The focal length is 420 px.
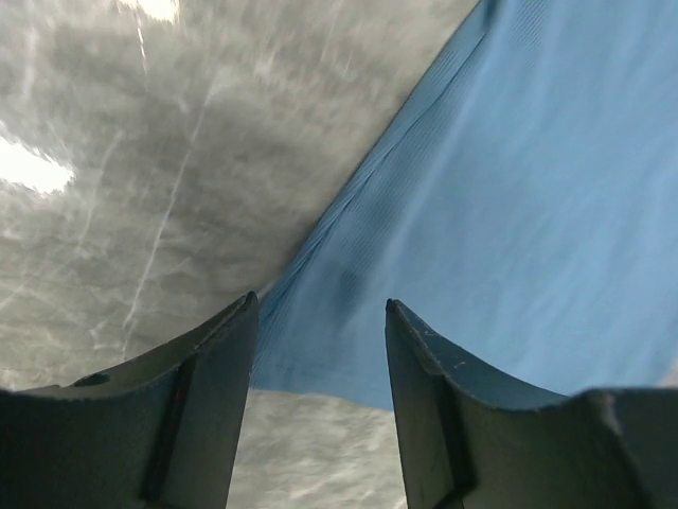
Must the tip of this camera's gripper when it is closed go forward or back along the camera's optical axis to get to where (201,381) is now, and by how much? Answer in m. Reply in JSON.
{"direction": "back", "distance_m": 0.059}

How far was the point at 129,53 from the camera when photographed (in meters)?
0.12

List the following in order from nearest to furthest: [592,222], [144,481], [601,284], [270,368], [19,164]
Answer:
[144,481]
[19,164]
[270,368]
[592,222]
[601,284]

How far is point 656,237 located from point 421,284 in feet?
0.64

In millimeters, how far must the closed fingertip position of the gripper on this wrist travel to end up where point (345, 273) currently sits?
41

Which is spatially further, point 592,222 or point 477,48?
point 592,222

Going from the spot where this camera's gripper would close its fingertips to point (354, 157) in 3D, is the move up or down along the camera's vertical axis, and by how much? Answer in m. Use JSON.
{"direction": "up", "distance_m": 0.058}

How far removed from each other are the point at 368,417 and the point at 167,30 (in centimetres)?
20.5

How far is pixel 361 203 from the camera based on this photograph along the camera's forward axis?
17.7 cm

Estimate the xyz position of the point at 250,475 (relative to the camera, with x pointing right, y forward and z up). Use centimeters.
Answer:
(-4.5, 21.4, -11.3)

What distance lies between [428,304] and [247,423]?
108mm

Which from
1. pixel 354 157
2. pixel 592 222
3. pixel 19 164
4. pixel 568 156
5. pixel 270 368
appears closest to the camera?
pixel 19 164

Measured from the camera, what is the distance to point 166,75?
129 millimetres

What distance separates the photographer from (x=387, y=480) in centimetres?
26.6

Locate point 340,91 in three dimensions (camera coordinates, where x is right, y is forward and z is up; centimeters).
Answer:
(0.1, 15.4, 6.2)

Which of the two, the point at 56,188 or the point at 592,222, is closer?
the point at 56,188

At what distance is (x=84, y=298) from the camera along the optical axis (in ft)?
0.48

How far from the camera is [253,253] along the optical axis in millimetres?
166

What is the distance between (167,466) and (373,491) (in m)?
0.23

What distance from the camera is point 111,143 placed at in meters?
0.13

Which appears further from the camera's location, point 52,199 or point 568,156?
point 568,156

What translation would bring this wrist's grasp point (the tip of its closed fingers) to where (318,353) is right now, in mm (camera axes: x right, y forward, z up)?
(-3, 51, -29)

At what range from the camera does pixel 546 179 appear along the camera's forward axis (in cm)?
21.7

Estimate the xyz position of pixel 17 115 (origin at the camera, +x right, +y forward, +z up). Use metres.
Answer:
(-0.092, 0.118, 0.041)

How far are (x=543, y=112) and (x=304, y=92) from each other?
12.2 cm

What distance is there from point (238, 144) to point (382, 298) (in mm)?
100

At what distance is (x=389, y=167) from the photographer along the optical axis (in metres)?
0.17
